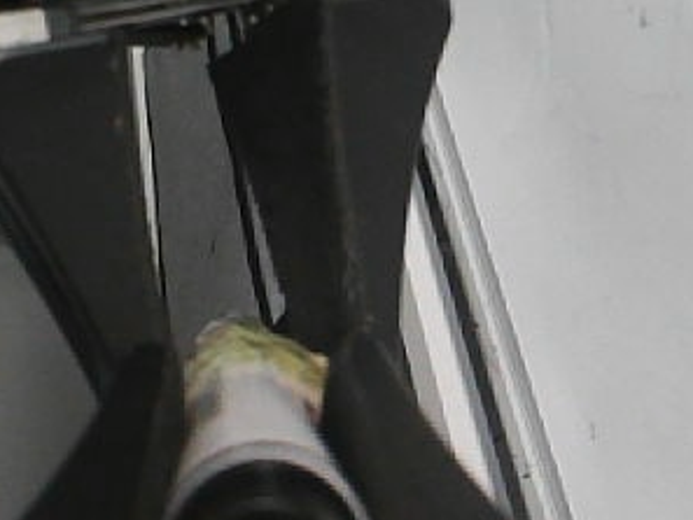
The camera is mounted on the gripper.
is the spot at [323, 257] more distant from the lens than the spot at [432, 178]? No
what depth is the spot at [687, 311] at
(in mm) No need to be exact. 368 millimeters
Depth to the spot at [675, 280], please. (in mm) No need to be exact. 374 millimeters
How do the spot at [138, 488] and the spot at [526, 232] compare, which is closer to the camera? The spot at [138, 488]
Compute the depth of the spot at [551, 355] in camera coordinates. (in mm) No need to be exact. 433 millimeters
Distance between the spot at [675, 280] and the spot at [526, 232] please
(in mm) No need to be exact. 85 millimeters
